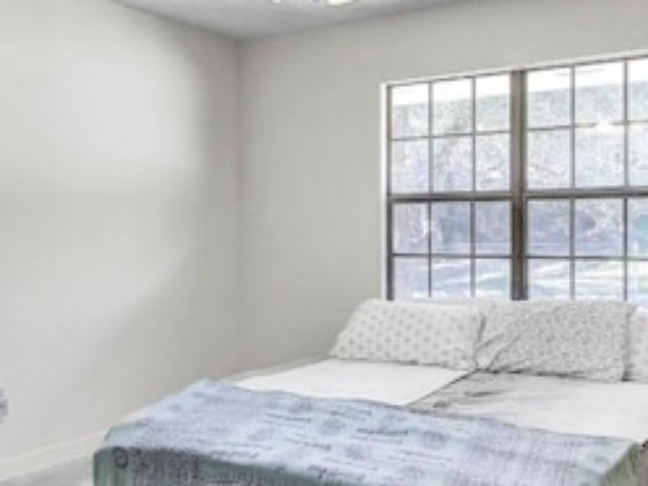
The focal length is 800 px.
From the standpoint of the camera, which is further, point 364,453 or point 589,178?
point 589,178

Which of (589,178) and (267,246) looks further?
(267,246)

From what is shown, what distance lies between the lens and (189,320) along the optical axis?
5060mm

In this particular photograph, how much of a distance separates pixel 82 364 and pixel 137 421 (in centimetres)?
151

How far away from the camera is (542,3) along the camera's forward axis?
4348 millimetres

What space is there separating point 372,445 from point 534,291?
2144 mm

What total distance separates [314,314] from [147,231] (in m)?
1.20

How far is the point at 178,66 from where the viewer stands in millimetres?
4971

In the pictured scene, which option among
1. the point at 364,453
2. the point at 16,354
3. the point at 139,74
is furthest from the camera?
the point at 139,74

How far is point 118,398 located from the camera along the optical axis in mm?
4556

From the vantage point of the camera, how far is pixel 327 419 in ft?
9.65

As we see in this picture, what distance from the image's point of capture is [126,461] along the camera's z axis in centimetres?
279

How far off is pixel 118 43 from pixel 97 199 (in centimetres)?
92

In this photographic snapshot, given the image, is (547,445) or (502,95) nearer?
(547,445)

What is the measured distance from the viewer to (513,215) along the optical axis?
4.58m

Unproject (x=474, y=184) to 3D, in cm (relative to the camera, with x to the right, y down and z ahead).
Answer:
(87, -34, 471)

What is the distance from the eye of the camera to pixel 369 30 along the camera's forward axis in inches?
193

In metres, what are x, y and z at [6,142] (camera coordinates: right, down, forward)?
(-1.58, -0.50, 3.92)

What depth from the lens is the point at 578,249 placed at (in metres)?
4.40

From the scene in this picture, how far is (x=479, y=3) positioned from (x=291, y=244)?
1876 mm

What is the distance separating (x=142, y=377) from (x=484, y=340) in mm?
2011

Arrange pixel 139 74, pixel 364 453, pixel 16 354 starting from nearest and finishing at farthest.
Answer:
pixel 364 453
pixel 16 354
pixel 139 74

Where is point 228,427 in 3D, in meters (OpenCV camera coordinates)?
(-0.34, 0.65, 2.85)
